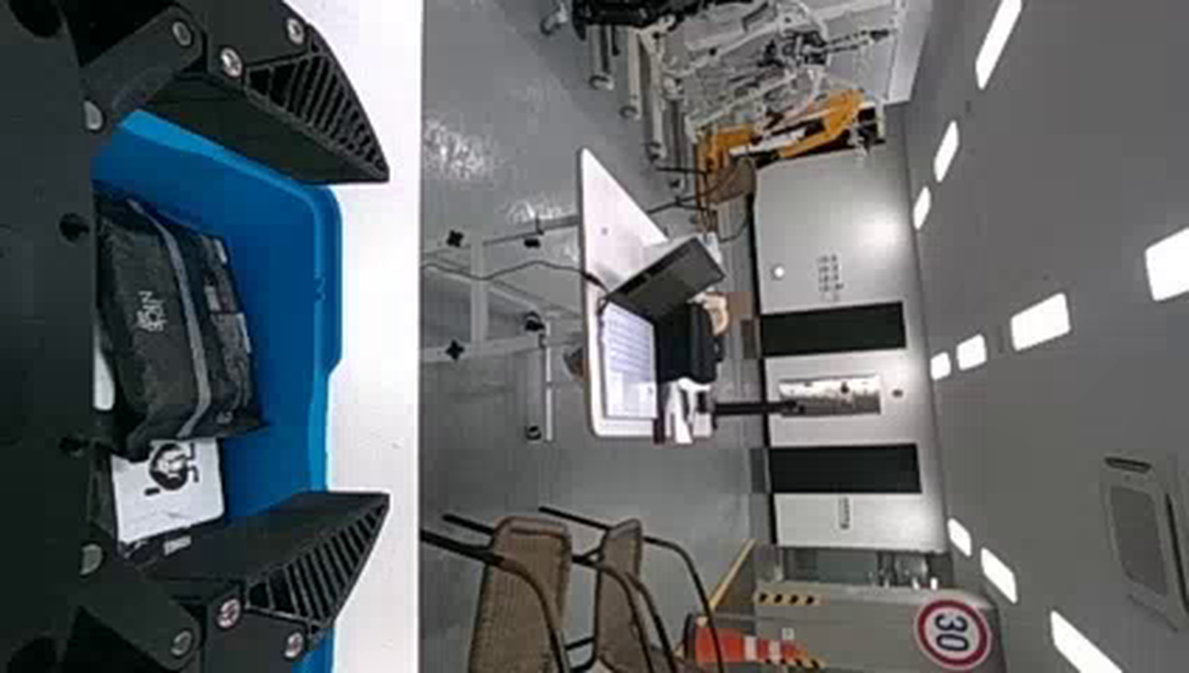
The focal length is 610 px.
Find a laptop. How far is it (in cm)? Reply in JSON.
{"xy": [668, 284], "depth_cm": 135.5}
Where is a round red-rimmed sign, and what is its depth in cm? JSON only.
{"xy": [952, 632], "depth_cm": 405.0}
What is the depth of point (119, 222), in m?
0.32
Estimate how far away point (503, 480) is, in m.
2.22
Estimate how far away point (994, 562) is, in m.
6.32
